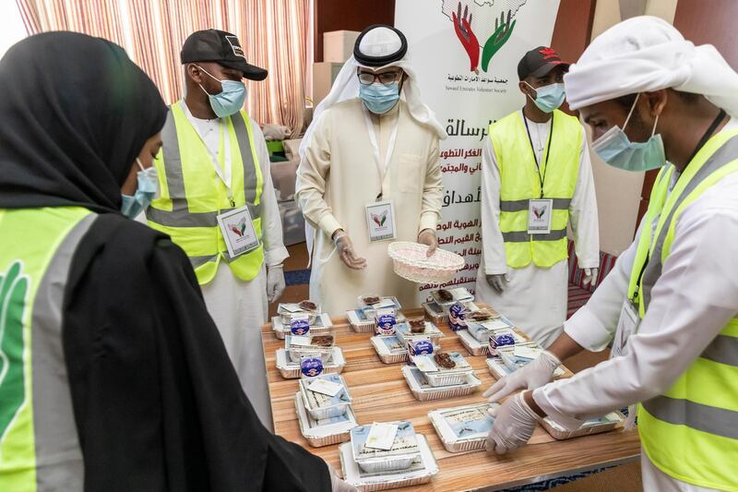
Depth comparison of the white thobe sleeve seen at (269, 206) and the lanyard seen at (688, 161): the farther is the white thobe sleeve.
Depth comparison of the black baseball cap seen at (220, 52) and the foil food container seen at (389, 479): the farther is the black baseball cap.
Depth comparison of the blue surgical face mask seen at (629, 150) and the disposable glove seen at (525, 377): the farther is the disposable glove.
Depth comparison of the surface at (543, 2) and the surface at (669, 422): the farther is the surface at (543, 2).
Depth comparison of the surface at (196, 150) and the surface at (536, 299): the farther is the surface at (536, 299).
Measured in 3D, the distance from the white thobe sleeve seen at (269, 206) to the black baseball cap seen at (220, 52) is 0.54 meters.
